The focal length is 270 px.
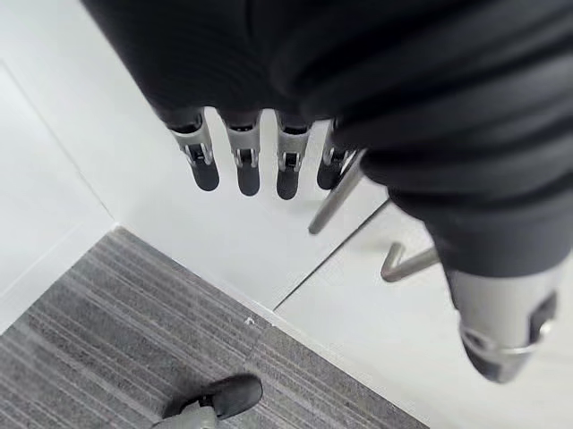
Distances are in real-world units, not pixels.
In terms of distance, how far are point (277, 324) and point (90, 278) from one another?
0.427 meters

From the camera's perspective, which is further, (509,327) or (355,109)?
(509,327)

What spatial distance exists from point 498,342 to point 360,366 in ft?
1.680

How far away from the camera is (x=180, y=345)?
1.932 feet

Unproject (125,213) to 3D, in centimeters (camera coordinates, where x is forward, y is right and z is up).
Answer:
(54.2, -33.5, 1.6)

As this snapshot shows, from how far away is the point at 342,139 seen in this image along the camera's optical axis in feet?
0.239

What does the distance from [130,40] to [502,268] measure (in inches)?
4.49

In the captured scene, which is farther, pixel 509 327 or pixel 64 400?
pixel 64 400

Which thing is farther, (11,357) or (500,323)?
(11,357)

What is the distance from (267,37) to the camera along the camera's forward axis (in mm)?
60

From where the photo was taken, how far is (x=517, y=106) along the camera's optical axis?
1.96 inches

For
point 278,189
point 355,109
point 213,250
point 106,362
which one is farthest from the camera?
point 106,362

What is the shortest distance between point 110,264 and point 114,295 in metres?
0.070

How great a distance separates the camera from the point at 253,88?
76 mm

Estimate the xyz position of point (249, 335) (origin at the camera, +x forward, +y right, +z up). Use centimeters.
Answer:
(62.2, -10.2, -26.3)

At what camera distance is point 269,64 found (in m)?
0.067

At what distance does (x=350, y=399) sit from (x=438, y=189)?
69.1 cm

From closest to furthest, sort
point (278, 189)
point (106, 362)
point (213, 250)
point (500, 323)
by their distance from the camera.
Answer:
point (500, 323), point (278, 189), point (213, 250), point (106, 362)

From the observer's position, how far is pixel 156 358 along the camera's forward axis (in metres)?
0.570

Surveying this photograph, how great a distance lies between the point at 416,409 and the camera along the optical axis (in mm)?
544

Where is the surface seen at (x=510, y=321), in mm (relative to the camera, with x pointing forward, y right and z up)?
(86, 69, -32)

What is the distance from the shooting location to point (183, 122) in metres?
0.113

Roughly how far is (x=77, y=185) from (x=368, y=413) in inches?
29.32
